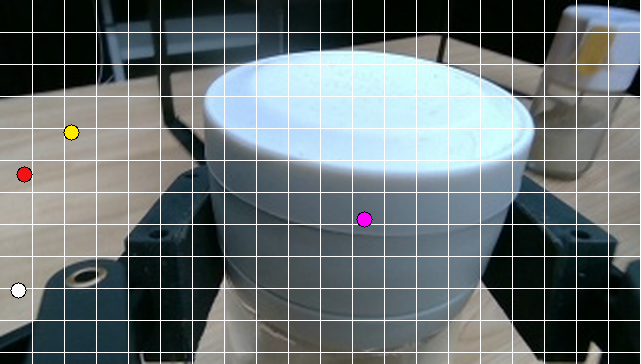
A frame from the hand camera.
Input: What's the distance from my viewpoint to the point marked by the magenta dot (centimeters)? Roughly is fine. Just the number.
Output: 6
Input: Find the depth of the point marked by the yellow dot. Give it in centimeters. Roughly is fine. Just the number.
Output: 37
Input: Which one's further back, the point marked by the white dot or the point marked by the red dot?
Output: point marked by the red dot
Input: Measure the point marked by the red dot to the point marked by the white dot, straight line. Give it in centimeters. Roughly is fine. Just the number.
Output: 13
